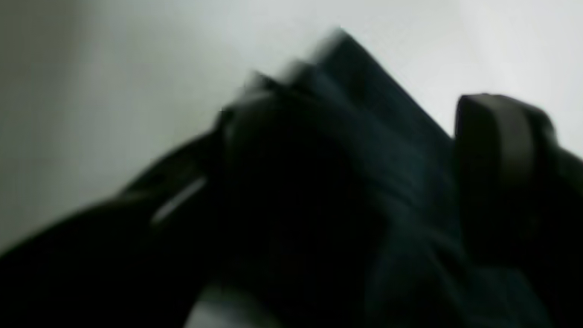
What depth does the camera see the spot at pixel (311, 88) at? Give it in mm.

About 203 mm.

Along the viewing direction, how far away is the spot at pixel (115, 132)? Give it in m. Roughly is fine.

Its depth is about 0.21 m.

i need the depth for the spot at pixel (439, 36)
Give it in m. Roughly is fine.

0.23 m or so.

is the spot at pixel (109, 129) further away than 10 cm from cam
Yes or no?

yes

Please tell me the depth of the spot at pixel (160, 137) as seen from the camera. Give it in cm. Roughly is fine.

21 cm or so.

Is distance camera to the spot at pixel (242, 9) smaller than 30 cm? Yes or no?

yes

